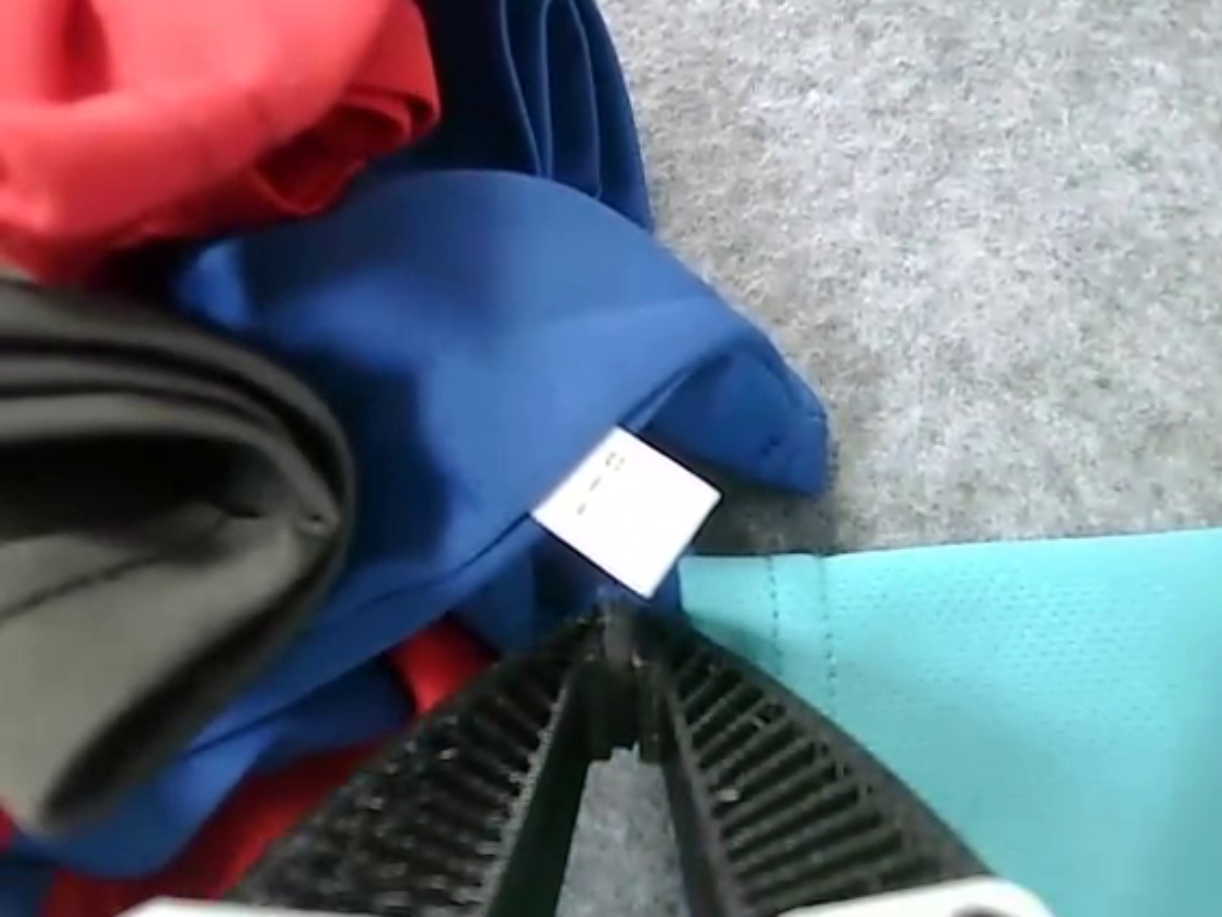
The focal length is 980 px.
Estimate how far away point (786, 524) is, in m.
0.148
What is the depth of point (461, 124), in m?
0.144
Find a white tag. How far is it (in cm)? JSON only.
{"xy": [632, 507], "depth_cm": 10.9}
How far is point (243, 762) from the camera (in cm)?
10.7
